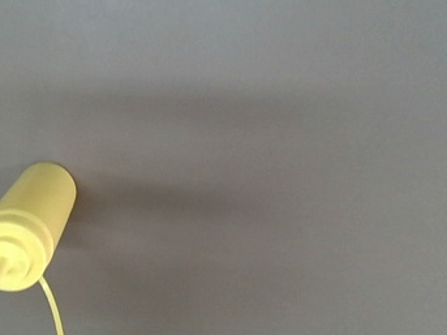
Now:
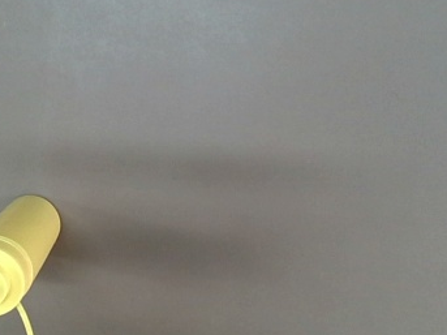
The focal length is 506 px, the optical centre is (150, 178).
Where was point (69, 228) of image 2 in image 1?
[85, 193]
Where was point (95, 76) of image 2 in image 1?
[107, 36]
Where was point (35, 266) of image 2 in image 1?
[55, 237]
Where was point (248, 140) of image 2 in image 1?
[267, 99]
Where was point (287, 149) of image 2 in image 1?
[308, 107]
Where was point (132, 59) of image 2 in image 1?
[144, 17]
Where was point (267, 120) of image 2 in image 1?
[288, 78]
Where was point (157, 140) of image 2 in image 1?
[172, 101]
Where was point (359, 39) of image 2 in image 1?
out of view
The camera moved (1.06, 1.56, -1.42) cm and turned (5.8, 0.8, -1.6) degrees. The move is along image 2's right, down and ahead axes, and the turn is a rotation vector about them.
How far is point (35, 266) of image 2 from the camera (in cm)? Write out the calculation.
In image 1: (55, 237)
Lens distortion: small
With the camera's turn undone = (55, 237) rotated by (-5.8, -0.8, 1.6) degrees = (44, 287)
Shift in y = 287 - 266 = 21 px
Pixels from centre = 287 - 178 = 109 px
Depth = (focal length * move down - pixels from centre * move ahead) / shift = (506 * 1.56 - 109 * (-1.42)) / 21 = (789.36 - (-154.78)) / 21 = 944.14 / 21 = 45.0 cm
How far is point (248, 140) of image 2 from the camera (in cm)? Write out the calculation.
In image 1: (267, 99)
Lens distortion: small
With the camera's turn undone = (267, 99) rotated by (-5.8, -0.8, 1.6) degrees = (260, 154)
Shift in y = 154 - 140 = 14 px
Pixels from centre = 154 - 178 = -24 px
Depth = (focal length * move down - pixels from centre * move ahead) / shift = (506 * 1.56 - (-24) * (-1.42)) / 14 = (789.36 - 34.08) / 14 = 755.28 / 14 = 53.9 cm
